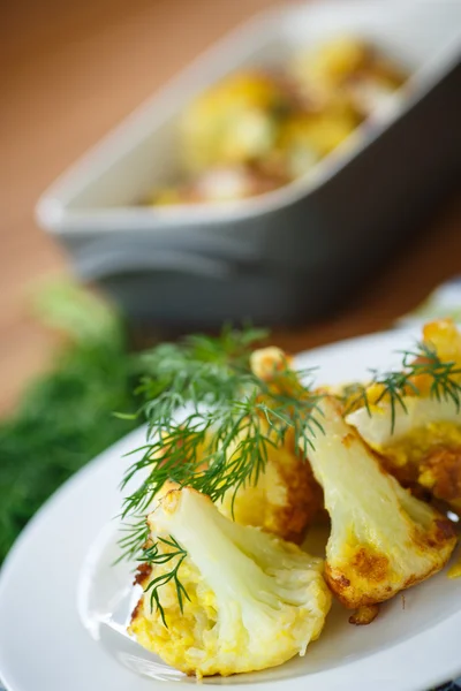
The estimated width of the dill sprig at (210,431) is 1.8 inches.
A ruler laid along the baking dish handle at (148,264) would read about 2.8 inches.
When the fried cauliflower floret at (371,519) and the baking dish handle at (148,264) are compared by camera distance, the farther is the baking dish handle.
